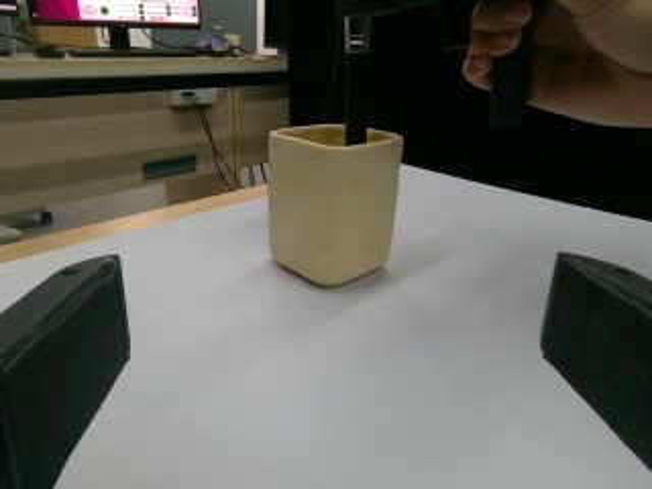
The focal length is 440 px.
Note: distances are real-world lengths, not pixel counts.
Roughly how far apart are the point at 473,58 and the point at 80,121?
1.302 m

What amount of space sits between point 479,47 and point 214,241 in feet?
0.878

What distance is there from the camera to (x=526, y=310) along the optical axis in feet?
1.084

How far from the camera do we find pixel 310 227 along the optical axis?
0.322 m

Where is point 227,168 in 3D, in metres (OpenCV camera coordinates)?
(-0.387, -0.297, 1.693)

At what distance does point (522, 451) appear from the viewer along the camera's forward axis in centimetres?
21.3

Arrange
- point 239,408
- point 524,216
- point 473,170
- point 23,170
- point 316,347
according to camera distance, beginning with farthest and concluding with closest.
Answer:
point 23,170 → point 473,170 → point 524,216 → point 316,347 → point 239,408

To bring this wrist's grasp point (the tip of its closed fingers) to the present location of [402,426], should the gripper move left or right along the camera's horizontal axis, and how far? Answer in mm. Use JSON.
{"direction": "right", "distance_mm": 38}

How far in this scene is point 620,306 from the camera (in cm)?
7.8

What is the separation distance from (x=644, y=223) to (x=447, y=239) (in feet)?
0.785

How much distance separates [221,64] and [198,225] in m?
1.038

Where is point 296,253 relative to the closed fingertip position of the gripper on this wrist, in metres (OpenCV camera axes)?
(-0.023, 0.000, 0.228)

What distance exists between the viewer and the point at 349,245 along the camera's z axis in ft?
1.075

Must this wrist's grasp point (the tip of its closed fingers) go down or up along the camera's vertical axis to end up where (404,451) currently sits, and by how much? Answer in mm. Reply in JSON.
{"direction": "down", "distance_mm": 88}

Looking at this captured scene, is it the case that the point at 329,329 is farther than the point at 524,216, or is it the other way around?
the point at 524,216

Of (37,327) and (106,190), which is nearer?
(37,327)

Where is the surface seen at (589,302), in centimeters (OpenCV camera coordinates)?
(4.7, 1.0, 8.4)

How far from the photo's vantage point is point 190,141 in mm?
1544

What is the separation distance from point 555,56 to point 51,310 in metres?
0.326

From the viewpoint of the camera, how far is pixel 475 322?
0.311 meters

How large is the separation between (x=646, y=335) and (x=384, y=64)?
4.093 feet

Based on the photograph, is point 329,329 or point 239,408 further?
point 329,329

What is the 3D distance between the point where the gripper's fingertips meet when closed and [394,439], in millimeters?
135

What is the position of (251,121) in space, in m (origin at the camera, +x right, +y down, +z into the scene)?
(-0.291, -0.477, 1.692)

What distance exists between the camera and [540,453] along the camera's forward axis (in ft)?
0.698

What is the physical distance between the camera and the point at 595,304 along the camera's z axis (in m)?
0.082

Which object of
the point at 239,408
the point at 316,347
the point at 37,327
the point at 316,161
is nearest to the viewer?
the point at 37,327
